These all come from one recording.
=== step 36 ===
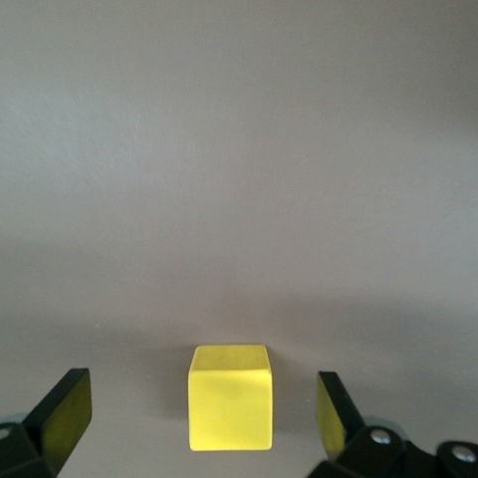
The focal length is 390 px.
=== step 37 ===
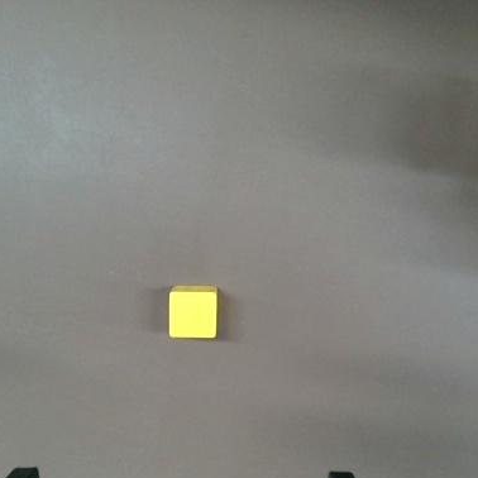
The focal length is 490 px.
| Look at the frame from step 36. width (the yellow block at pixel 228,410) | 5.0 centimetres |
